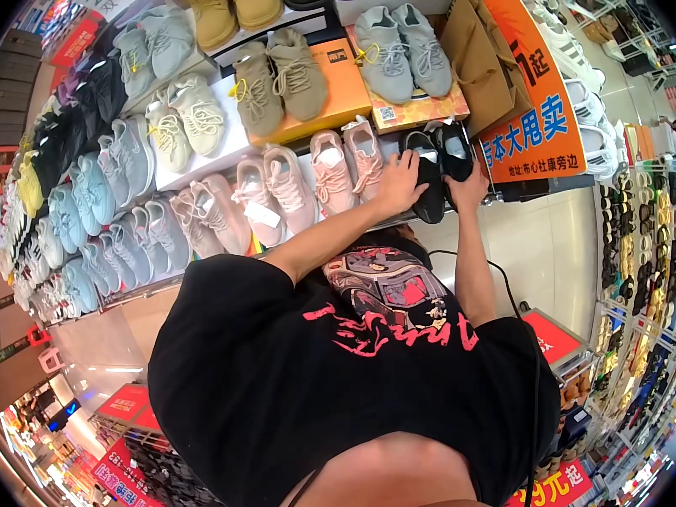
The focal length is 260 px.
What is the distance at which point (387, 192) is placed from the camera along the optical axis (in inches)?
20.22

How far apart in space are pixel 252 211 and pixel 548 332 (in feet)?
5.32

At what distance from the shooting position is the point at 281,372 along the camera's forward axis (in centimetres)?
17.8

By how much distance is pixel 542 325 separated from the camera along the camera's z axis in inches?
45.23

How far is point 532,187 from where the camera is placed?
0.42 m

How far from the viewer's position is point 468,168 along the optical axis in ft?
1.71

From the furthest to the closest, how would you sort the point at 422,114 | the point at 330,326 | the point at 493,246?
the point at 493,246
the point at 422,114
the point at 330,326

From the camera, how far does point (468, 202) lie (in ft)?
1.64

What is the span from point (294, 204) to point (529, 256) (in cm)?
160.3

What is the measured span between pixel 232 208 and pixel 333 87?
38.9 centimetres

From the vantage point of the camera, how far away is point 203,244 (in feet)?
2.11

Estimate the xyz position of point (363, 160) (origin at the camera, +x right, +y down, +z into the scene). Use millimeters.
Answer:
(54, -200, 535)

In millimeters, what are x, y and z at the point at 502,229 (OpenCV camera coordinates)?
(1038, -154, 1404)

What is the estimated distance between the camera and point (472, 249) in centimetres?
46.6

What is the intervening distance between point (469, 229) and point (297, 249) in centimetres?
34.6

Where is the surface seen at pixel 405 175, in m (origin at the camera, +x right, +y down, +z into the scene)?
(0.140, -0.163, 0.515)

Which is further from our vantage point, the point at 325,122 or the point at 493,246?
the point at 493,246

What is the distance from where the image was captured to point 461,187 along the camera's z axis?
513 millimetres

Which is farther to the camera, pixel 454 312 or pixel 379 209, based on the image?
pixel 379 209

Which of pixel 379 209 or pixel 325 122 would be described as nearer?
pixel 379 209

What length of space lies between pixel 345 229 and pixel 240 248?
35.1 centimetres

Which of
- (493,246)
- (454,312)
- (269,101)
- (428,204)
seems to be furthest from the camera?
(493,246)

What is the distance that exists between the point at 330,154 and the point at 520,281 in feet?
5.16
